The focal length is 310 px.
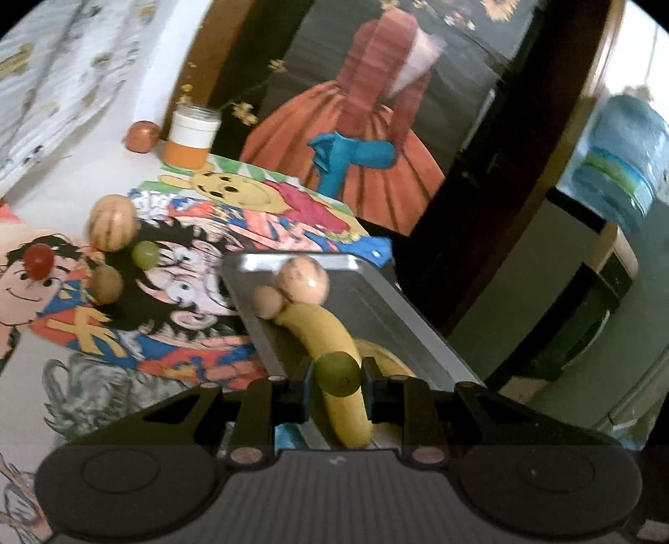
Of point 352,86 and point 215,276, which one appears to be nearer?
point 215,276

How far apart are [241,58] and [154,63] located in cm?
25.0

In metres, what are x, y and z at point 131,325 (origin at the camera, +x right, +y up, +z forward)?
(-0.150, -0.025, 0.189)

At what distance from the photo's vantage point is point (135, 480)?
4.4 centimetres

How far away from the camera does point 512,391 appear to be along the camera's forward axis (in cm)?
75.4

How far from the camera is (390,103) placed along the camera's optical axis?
74.5 cm

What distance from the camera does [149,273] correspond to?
0.238m

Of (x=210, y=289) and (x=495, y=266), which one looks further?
(x=495, y=266)

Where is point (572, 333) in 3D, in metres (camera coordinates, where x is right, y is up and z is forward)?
(0.629, -0.113, 0.649)

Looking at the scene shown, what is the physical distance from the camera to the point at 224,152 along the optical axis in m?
0.745

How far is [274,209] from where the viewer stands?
1.530 feet

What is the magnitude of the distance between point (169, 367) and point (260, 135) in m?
0.733

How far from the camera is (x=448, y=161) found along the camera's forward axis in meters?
0.890

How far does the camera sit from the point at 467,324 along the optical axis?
889mm

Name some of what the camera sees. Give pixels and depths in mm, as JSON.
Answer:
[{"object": "cartoon cloth", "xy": [176, 301], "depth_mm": 231}, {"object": "large pale round fruit", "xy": [302, 280], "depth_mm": 262}, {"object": "striped pale fruit", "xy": [114, 222], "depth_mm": 215}, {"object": "white-and-orange jar", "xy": [191, 137], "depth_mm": 422}, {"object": "tray", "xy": [418, 331], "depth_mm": 339}, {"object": "green grape", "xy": [337, 374], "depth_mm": 142}]

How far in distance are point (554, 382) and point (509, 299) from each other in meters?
0.348

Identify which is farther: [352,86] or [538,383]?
[538,383]

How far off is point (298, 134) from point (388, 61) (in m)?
0.331
